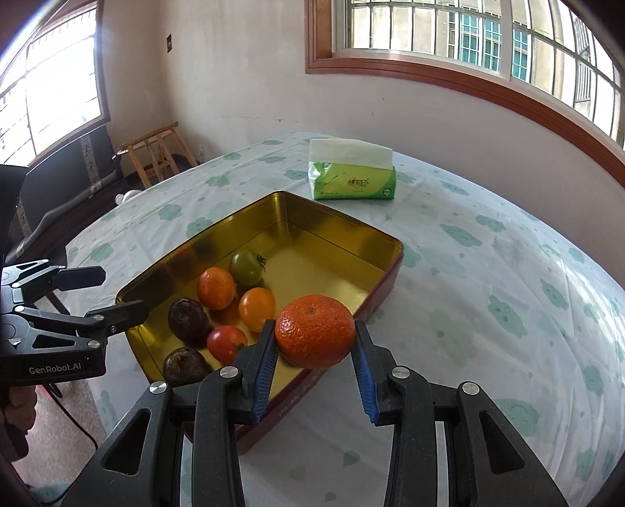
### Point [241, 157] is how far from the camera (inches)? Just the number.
21.1

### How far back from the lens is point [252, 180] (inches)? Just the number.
17.1

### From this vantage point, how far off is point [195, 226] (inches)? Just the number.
12.9

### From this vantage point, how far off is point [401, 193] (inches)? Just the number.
15.4

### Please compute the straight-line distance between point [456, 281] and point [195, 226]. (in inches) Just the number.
14.3

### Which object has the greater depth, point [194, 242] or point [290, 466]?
point [194, 242]

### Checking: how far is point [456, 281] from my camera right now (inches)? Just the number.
9.7

